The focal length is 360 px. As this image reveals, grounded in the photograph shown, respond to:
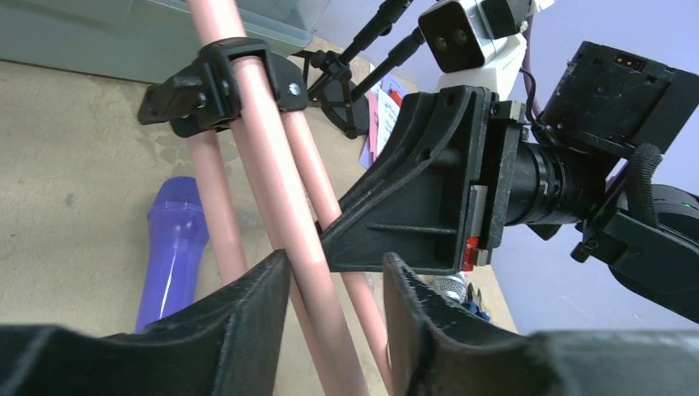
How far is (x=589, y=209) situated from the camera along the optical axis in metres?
0.242

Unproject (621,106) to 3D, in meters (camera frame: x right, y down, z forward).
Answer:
(0.155, -0.054, 0.204)

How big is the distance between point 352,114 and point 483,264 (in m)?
0.347

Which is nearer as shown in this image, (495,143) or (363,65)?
(495,143)

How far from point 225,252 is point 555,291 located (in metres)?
0.659

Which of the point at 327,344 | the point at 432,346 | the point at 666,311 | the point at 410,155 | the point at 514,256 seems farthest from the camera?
the point at 514,256

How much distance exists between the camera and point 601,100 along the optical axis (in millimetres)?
207

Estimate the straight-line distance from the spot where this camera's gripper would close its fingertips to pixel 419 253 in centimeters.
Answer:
6.9

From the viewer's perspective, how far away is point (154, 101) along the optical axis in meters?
0.141

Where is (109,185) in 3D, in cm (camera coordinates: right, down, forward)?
(-19.4, -1.1, 27.9)

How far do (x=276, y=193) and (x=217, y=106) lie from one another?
1.67 inches

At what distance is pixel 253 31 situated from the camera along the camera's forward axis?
30.8cm

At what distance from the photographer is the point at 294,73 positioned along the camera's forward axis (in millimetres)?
166

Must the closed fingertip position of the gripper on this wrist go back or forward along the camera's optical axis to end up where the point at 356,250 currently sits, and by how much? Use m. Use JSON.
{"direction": "forward", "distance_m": 0.038}

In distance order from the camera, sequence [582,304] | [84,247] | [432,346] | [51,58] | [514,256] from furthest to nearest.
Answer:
[514,256], [582,304], [51,58], [84,247], [432,346]

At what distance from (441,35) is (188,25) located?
198 mm

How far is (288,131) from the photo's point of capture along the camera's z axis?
0.553 feet

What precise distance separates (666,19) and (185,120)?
74.7cm

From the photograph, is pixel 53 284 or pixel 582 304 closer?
pixel 53 284

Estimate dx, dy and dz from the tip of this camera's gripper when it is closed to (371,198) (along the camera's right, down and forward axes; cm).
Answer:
(1.6, -2.5, 3.8)

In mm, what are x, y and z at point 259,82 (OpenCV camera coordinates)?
(-38, -47, 143)

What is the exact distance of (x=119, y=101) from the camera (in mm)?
313

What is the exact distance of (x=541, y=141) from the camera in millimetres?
237

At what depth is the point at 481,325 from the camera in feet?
0.243

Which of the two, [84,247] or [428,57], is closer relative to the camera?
[84,247]

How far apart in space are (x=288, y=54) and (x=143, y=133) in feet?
0.518

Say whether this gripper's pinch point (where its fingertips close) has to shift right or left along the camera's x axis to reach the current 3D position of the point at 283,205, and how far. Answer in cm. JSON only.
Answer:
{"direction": "left", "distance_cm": 1.9}
